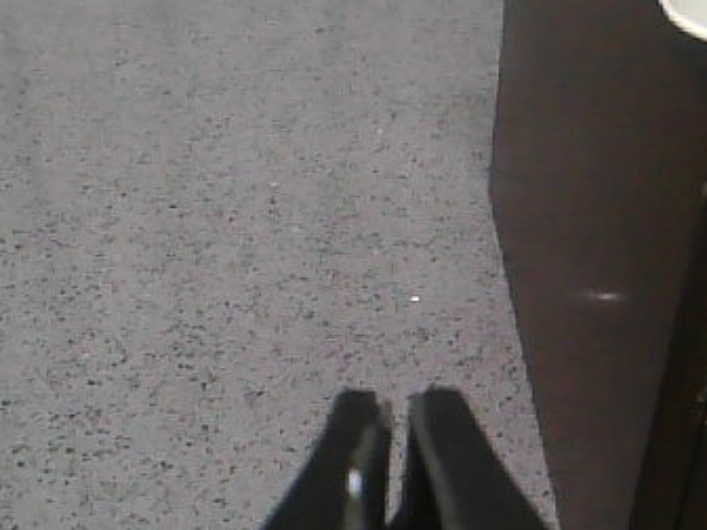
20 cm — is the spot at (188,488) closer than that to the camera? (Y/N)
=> N.
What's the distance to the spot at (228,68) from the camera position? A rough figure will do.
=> The depth is 60 cm.
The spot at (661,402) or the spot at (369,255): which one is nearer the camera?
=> Pretty sure it's the spot at (661,402).
